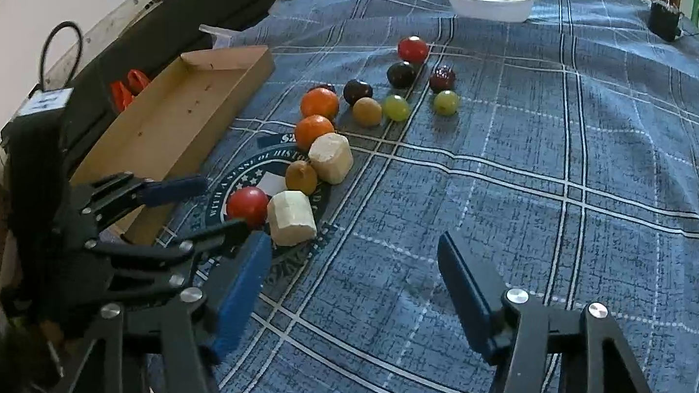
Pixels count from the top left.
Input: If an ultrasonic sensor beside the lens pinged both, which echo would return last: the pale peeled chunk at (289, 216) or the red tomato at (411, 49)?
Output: The red tomato
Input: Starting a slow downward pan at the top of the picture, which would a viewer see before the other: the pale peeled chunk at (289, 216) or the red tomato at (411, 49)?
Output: The red tomato
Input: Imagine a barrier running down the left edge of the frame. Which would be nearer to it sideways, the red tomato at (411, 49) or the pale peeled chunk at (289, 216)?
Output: The pale peeled chunk
